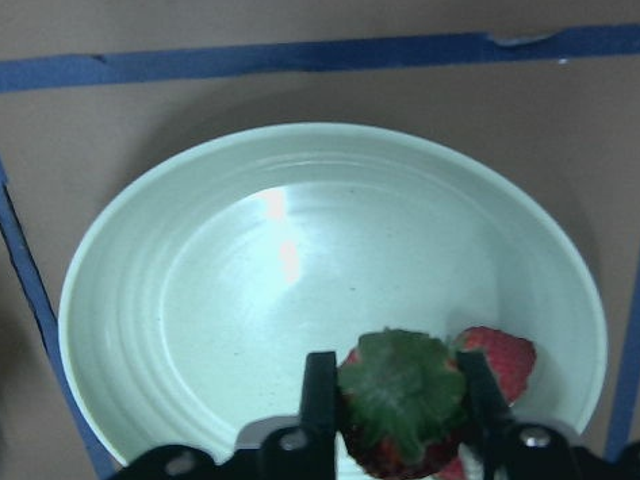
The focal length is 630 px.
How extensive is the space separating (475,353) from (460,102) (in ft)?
0.292

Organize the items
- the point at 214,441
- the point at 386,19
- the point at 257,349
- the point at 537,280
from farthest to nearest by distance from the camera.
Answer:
the point at 214,441 > the point at 257,349 > the point at 537,280 > the point at 386,19

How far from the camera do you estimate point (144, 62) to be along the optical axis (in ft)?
0.669

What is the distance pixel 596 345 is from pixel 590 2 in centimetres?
11.5

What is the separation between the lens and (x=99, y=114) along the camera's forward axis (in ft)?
0.702

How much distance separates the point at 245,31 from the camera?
19.6cm

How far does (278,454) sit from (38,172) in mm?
163

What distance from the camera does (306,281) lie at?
0.236 meters

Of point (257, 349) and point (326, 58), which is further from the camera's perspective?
point (257, 349)

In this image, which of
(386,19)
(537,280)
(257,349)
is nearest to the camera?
(386,19)

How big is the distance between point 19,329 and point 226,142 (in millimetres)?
139

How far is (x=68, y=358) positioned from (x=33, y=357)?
0.050 meters

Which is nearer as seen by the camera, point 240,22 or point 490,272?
point 240,22

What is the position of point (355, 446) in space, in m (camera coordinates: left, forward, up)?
(-0.007, 0.127, -0.041)

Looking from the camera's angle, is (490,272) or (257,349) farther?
(257,349)

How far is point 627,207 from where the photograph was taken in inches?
8.59

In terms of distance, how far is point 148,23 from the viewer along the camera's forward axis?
19.7 cm

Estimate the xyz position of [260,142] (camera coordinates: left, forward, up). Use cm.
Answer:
(1.8, 19.2, 2.9)

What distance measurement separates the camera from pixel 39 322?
0.865 ft

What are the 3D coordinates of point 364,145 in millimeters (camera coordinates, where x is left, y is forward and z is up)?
(-14, 193, 29)

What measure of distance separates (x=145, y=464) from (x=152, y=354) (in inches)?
5.98

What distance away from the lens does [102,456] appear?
303 mm

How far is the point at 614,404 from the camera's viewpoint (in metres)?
0.267
